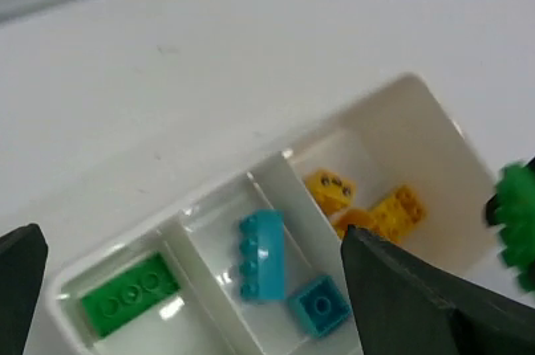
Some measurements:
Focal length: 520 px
Turning the image 90 degrees counterclockwise, in which half would the green brick at (120, 301) land, top or bottom?
Answer: bottom
To tow the cyan-blue lego at (264, 272) farther from the green brick at (120, 301), which way should the robot drag it, right or left?
Answer: right
